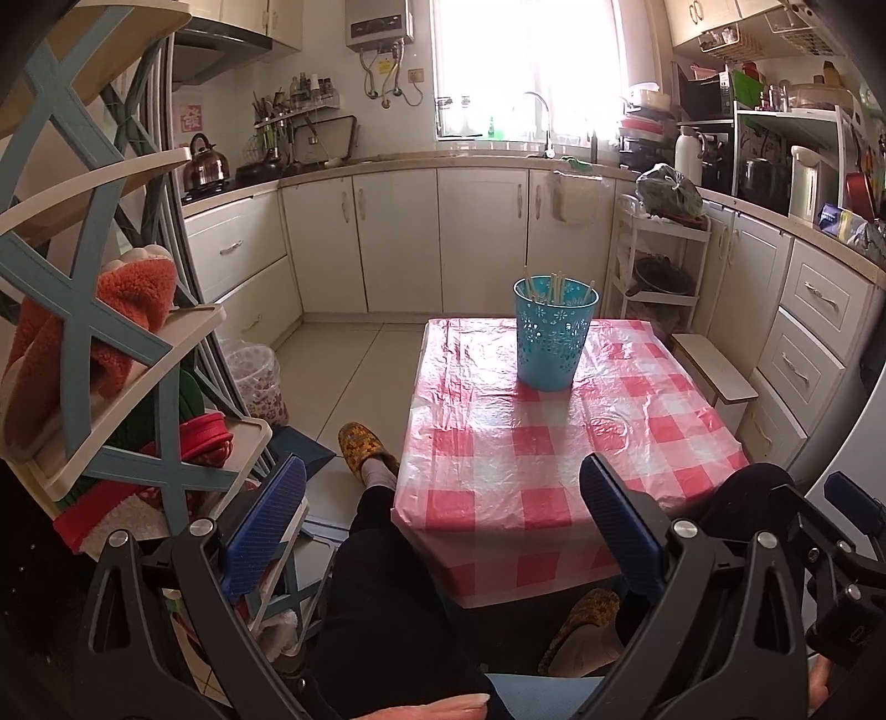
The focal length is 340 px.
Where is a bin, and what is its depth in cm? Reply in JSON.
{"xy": [256, 377], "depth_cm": 92.7}
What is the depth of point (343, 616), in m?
0.277
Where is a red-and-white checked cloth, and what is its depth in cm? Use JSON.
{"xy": [532, 471], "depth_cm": 40.6}
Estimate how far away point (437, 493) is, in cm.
38.3
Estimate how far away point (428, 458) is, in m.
0.430
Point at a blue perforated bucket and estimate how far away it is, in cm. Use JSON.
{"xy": [555, 335], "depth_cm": 47.9}
